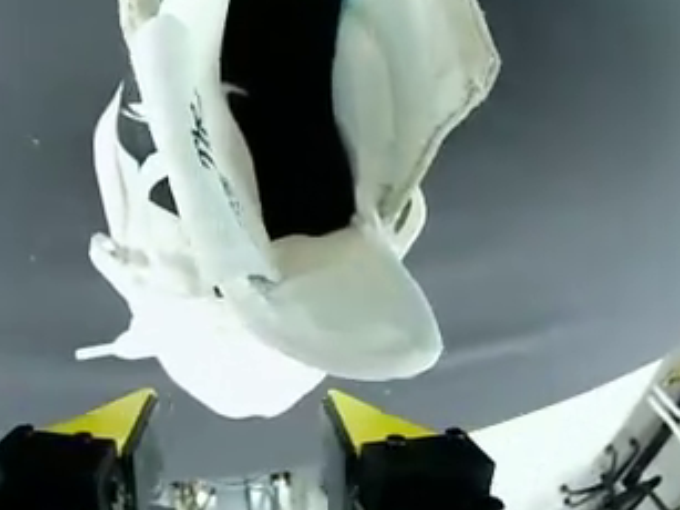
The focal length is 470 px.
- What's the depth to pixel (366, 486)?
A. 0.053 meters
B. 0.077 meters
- B
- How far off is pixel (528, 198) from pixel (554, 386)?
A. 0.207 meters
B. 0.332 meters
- A
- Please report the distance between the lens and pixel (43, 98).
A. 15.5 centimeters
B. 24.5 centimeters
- A
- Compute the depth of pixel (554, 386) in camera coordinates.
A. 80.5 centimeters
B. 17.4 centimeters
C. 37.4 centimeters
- C
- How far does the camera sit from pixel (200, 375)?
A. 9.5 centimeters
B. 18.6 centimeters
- B
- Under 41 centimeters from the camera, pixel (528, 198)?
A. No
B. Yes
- B
